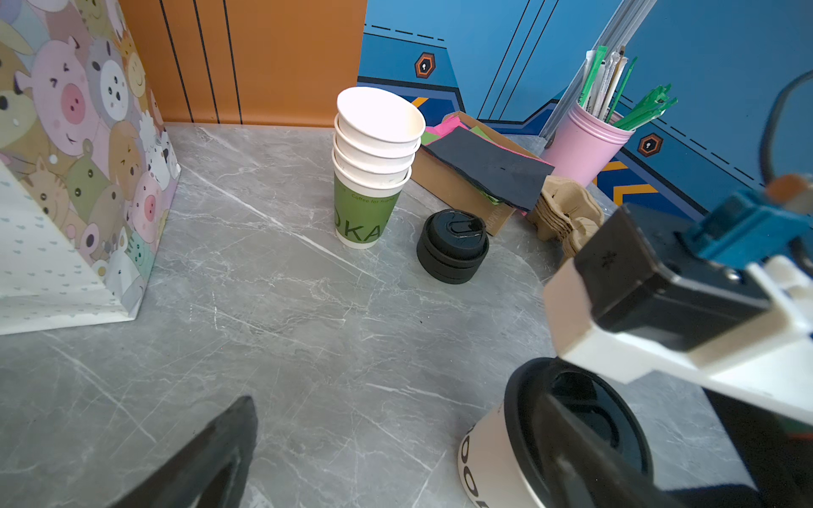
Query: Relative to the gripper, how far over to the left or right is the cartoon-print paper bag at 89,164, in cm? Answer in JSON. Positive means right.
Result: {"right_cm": -21.2}
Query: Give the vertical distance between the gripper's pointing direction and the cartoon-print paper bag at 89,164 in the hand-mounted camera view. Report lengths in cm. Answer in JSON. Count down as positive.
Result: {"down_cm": -4.7}
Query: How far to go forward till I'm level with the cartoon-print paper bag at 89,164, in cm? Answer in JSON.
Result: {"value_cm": 14.4}
